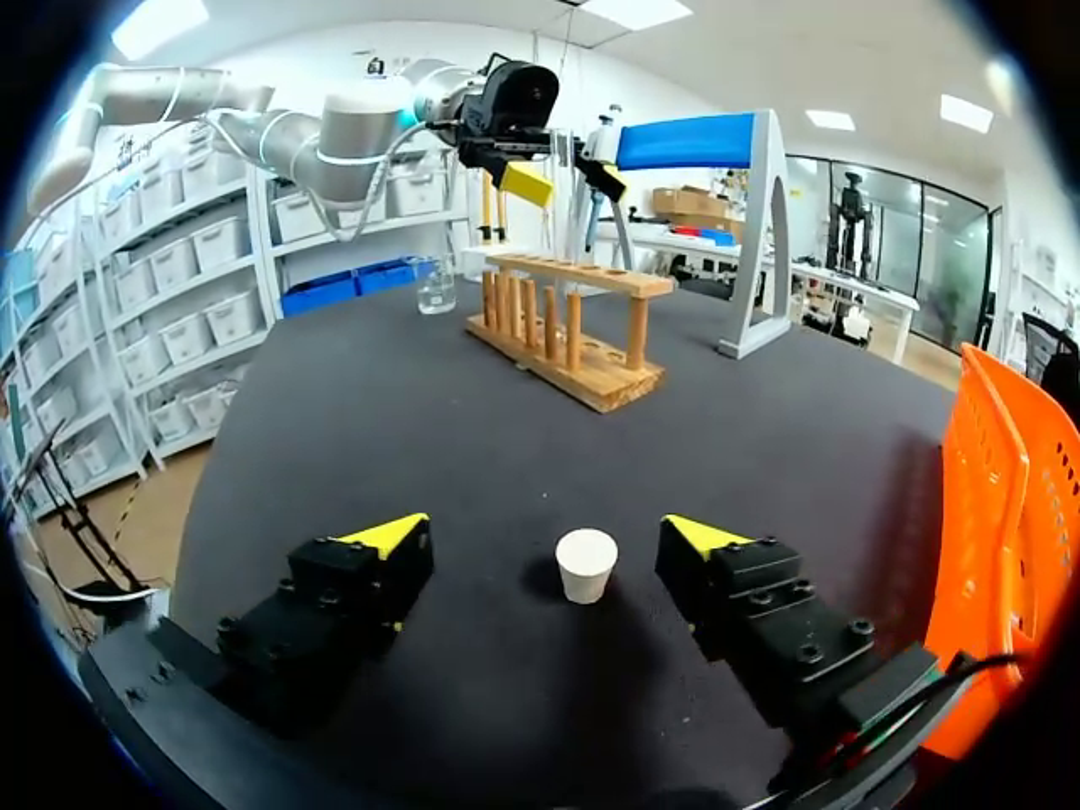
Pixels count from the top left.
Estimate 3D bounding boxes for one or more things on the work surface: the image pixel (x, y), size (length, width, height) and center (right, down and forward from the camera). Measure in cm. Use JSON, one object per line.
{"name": "white rubber stopper", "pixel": [586, 557], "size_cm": [1.9, 1.9, 2.5], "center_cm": [1.7, 6.2, 12.2]}

